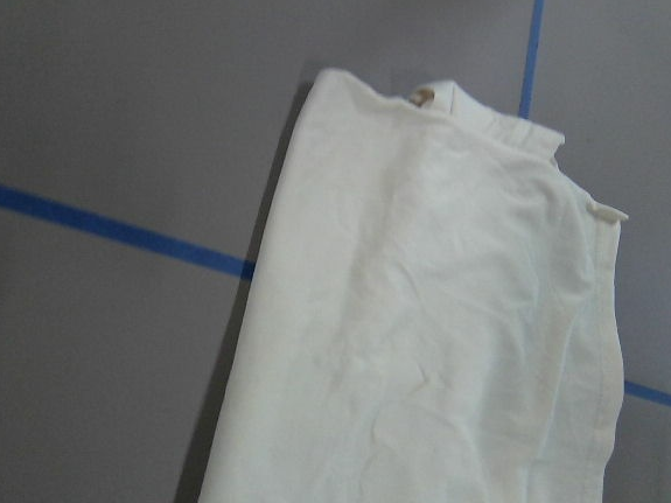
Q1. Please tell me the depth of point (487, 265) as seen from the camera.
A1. ~14.5 in

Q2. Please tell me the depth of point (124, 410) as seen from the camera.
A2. ~9.9 in

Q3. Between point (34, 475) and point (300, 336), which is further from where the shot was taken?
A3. point (300, 336)

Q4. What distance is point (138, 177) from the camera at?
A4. ~10.5 in

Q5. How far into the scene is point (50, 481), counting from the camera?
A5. ~9.2 in

